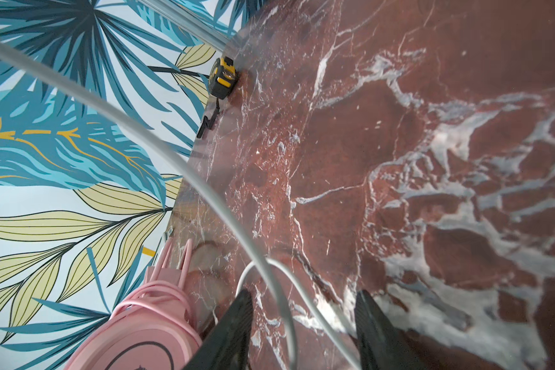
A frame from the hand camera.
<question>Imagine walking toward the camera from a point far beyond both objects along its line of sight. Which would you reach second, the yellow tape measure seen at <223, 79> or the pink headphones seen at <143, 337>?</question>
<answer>the pink headphones</answer>
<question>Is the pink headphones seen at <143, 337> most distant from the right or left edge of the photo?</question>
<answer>right</answer>
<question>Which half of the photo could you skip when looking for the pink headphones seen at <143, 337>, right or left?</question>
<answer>right</answer>
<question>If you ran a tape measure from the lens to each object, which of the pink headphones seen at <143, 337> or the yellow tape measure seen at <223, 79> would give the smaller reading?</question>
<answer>the pink headphones</answer>
